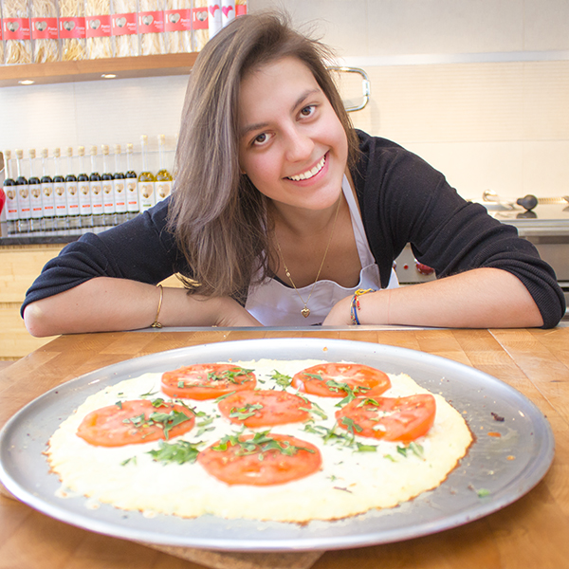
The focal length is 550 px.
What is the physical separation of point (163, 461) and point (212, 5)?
96.4 inches

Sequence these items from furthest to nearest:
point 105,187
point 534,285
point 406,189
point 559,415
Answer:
point 105,187 > point 406,189 > point 534,285 > point 559,415

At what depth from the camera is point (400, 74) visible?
9.31 ft

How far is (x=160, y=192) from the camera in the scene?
2.68 m

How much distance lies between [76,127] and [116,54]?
0.50 m

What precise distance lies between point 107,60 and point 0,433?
2.44 metres

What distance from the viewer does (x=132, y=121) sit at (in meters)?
2.96

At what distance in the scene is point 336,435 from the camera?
0.63 meters

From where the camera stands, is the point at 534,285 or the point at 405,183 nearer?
the point at 534,285

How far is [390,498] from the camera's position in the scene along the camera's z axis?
0.49 metres

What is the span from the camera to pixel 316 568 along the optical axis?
42 centimetres

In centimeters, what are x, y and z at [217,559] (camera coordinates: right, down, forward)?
(-5, 21, 42)

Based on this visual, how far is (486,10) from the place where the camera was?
275 centimetres

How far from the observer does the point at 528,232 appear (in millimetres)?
2189

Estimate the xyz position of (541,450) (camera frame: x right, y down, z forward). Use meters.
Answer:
(0.25, 0.16, 0.53)

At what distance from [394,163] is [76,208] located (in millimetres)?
1873

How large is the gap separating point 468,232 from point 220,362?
63cm

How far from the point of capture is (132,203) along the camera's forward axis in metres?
2.73

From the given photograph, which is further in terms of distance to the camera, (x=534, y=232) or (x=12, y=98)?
(x=12, y=98)

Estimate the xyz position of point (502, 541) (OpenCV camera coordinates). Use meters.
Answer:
(0.17, 0.20, 0.44)

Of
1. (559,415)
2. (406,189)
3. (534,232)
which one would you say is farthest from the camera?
(534,232)

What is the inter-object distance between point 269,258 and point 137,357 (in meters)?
0.65

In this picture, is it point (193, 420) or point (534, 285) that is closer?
point (193, 420)
